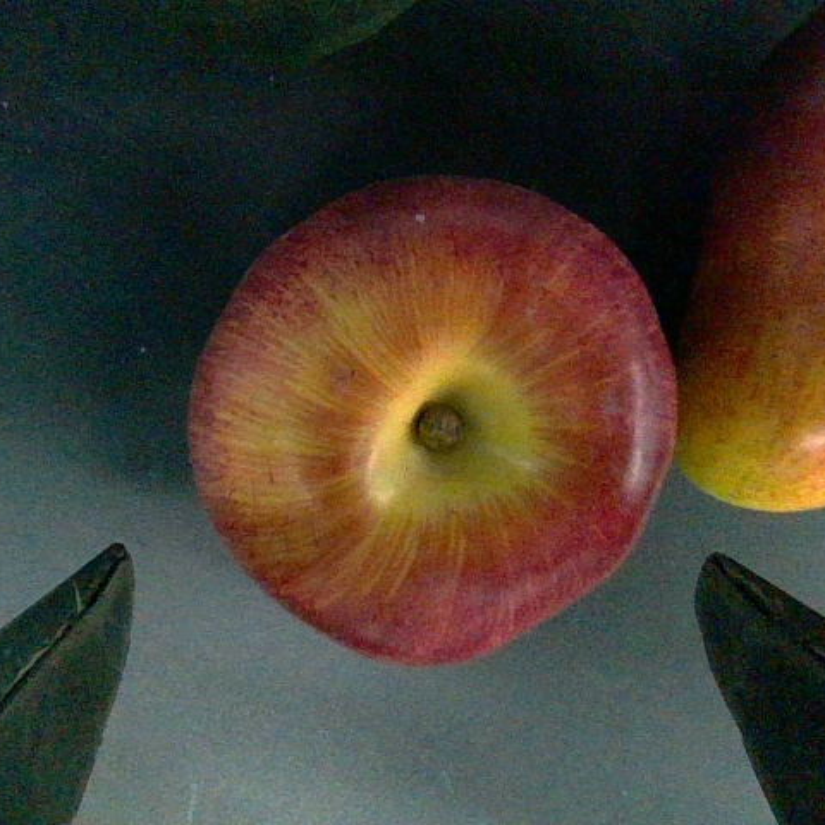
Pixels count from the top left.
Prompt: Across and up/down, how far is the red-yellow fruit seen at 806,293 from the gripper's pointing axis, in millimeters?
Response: Move 74 millimeters to the right and 28 millimeters up.

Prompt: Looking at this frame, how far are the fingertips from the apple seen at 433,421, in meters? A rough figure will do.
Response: Distance is 0.02 meters.

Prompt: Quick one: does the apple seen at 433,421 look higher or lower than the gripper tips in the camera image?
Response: In the camera image, the apple seen at 433,421 appears higher than the gripper tips.

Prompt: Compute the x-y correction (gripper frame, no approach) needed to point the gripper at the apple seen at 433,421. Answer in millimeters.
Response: In the gripper's frame, pointing the fingers straight at the apple seen at 433,421 calls for a shift of 3 millimeters to the right and 22 millimeters up.

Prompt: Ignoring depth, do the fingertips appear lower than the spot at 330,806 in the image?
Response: No.

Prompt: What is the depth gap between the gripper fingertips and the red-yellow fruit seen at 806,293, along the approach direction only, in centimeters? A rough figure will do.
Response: Around 4 centimeters to go.

